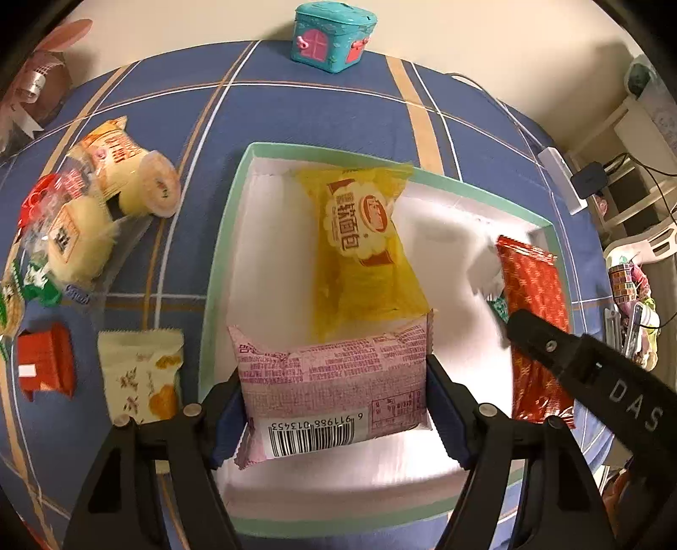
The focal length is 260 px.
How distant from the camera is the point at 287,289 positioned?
15.3 centimetres

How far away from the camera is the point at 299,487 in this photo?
12.4cm

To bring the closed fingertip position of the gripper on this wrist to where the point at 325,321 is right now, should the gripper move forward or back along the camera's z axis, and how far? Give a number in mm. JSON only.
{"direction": "forward", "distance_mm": 21}

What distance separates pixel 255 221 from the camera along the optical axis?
15.8cm

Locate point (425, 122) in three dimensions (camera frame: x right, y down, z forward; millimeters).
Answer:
(95, -181, 227)

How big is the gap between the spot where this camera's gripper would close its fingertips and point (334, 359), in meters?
0.04

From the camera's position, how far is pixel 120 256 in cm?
11.9

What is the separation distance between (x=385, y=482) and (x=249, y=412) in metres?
0.11

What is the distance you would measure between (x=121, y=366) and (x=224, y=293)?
81 millimetres

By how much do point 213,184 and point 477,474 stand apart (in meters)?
0.21

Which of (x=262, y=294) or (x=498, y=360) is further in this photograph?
(x=498, y=360)

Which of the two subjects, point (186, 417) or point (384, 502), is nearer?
point (186, 417)

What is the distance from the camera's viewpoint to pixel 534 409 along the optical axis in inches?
3.78

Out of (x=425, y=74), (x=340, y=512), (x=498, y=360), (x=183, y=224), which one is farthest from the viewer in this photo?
(x=425, y=74)

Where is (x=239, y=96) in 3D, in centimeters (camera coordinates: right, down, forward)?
(-9.6, -19.0, 18.9)

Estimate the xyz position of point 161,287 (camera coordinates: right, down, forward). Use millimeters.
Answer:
(-111, -2, 138)

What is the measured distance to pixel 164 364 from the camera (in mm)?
117

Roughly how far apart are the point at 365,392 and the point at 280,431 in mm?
35

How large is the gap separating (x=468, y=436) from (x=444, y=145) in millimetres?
262

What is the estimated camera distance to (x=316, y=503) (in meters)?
0.12

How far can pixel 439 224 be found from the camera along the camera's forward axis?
0.626ft

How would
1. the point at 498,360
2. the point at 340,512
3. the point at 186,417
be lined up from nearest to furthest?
the point at 186,417 → the point at 340,512 → the point at 498,360

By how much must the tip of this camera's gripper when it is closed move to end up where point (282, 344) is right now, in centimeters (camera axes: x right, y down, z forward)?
(-3.1, -0.4, 1.4)

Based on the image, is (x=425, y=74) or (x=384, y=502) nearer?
(x=384, y=502)

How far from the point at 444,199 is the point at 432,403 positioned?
164 mm

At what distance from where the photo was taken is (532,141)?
30.1 cm

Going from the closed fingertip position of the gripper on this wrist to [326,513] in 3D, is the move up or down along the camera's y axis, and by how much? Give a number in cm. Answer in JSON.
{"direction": "down", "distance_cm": 10.7}
